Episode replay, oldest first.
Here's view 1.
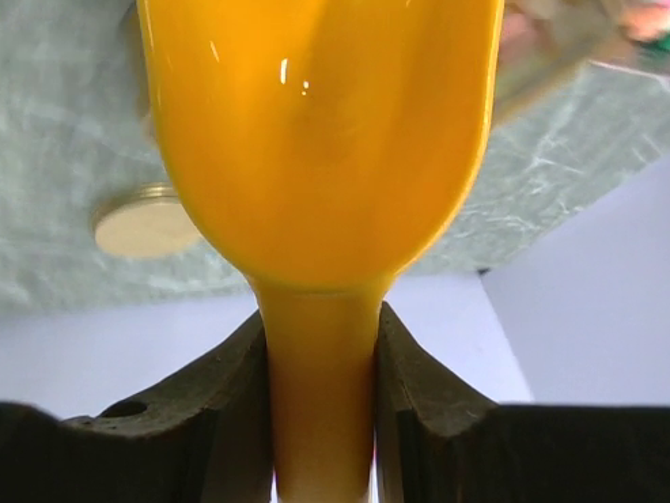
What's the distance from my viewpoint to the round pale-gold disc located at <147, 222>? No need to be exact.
377 millimetres
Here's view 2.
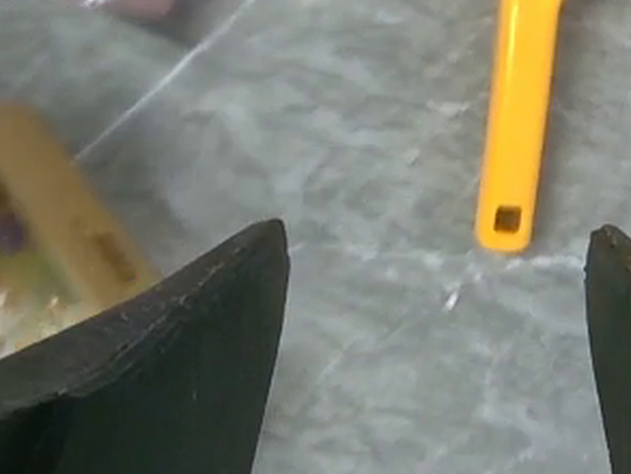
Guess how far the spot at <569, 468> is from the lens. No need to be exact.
375 millimetres
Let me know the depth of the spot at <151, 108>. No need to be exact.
382 millimetres
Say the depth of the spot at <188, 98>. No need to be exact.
378 millimetres
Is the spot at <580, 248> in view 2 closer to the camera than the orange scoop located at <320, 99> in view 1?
no
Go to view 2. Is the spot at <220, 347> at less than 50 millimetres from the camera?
no
